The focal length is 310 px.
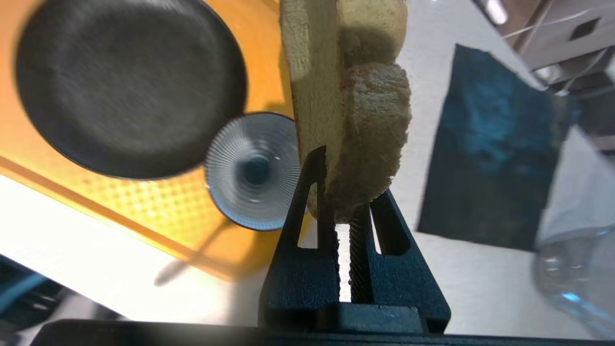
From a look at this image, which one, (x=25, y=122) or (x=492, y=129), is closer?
(x=25, y=122)

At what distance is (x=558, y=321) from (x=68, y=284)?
24.62 inches

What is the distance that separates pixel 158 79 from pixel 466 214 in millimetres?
390

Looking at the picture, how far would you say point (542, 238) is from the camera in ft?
1.437

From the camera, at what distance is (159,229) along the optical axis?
31.0 centimetres

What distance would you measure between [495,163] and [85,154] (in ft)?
1.546

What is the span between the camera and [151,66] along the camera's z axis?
0.291 meters

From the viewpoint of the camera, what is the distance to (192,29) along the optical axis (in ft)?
0.978

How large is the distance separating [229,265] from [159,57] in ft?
0.713

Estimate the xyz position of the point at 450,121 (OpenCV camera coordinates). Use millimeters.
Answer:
(182, -67, 393)

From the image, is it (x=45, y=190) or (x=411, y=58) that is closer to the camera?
(x=45, y=190)

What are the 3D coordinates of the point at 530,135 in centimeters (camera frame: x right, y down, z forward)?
(31.0, -5.5, 42.8)

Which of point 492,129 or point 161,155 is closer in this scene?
point 161,155

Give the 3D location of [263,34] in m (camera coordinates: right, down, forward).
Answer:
(-0.047, -0.148, 0.327)

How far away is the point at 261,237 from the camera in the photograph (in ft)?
1.107

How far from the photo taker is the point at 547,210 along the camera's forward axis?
1.440 feet

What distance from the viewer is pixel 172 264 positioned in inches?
12.31

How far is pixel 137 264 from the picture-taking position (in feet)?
0.996

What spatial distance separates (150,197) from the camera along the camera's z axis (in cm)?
30.8

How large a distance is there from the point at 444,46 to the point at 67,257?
476mm

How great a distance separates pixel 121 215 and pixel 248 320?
0.169 m
